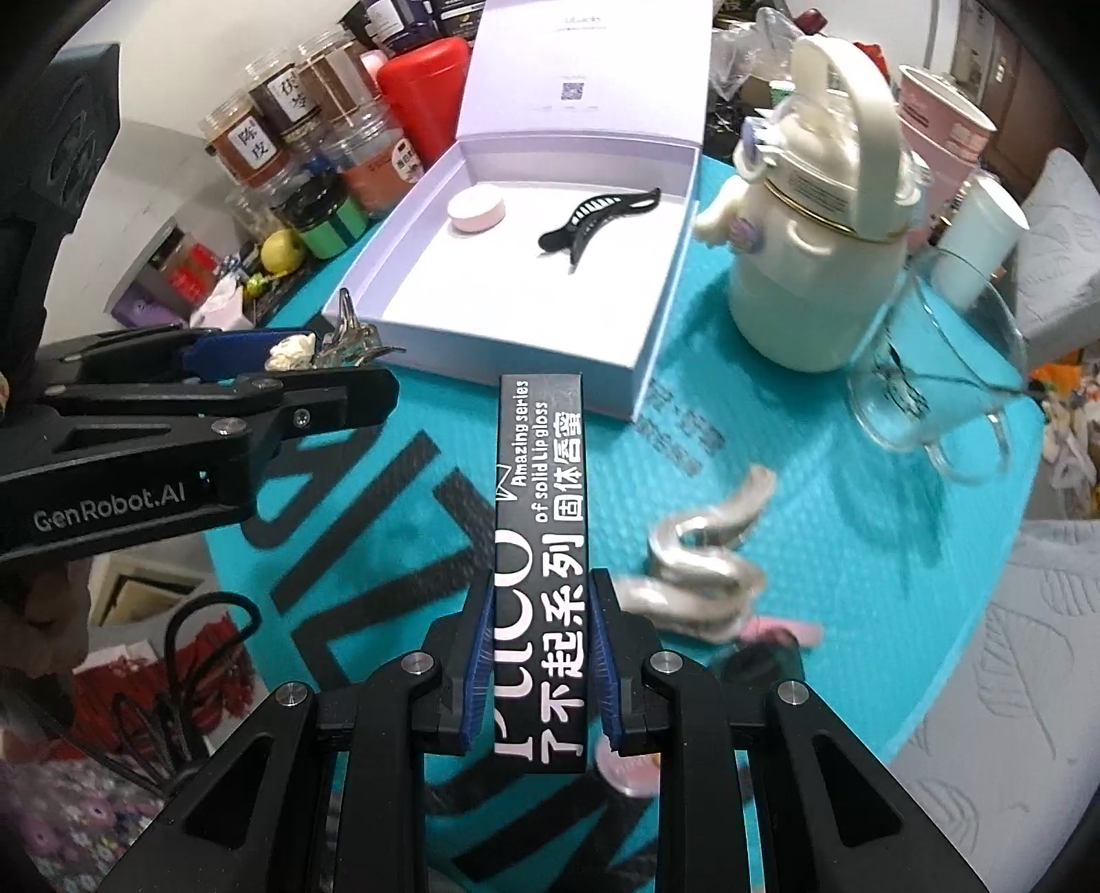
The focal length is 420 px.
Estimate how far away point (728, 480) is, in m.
0.224
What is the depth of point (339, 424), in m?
0.107
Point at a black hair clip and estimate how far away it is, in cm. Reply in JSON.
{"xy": [593, 212], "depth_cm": 28.4}
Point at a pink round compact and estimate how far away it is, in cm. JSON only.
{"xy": [475, 209], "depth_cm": 30.9}
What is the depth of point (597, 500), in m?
0.237
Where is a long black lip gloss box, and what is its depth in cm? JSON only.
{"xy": [540, 637], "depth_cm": 10.4}
